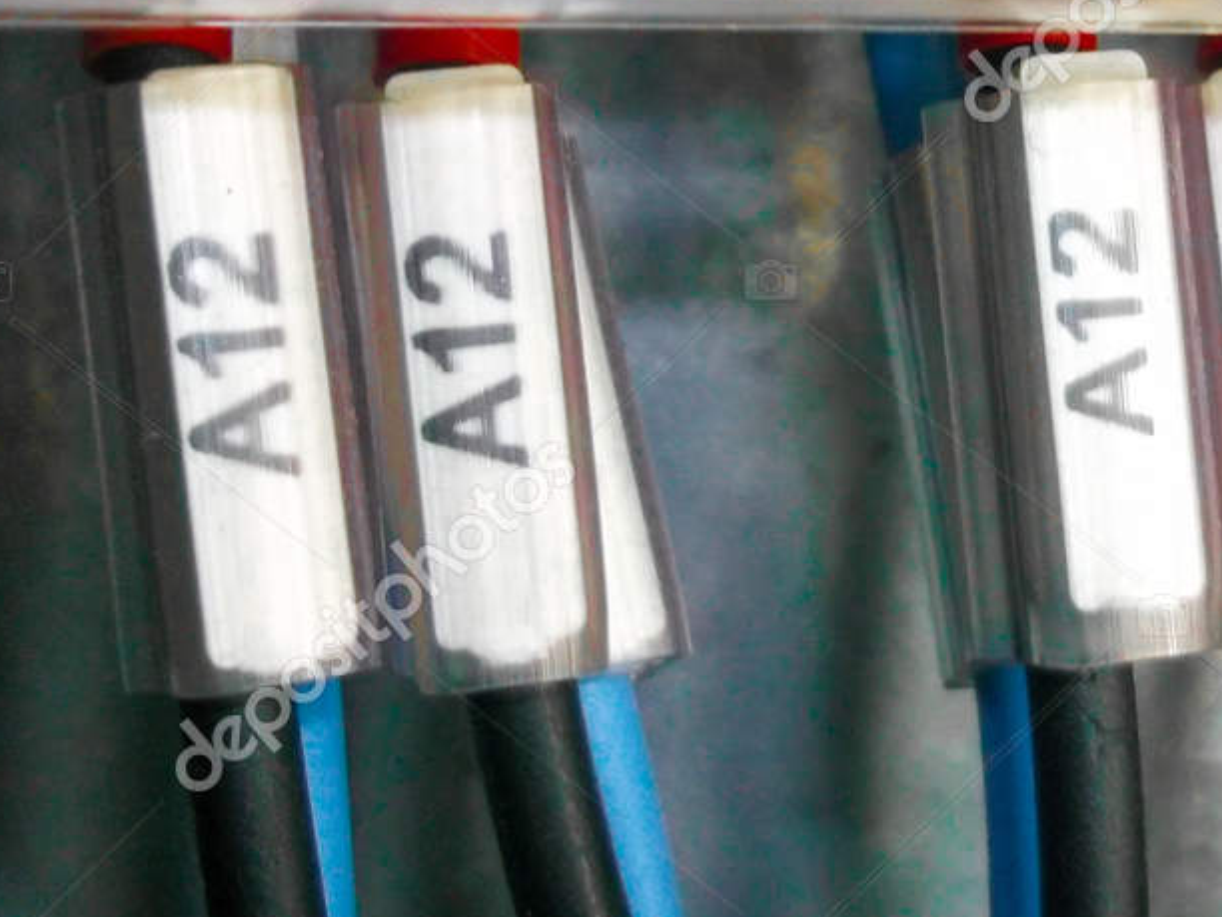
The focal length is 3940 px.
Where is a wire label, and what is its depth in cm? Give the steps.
Position in the image: (244, 376)
Endpoints: (212, 70), (276, 672)
Apparent span = √((276 - 212)² + (672 - 70)²) = 605 px
Actual span ≈ 1.9 cm
Distance from the camera = focal length × actual span / apparent span = 3940 × 1.9 / 605 = 12.4 cm
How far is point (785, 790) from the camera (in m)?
0.147
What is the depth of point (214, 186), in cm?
12.3
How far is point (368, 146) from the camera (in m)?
0.126
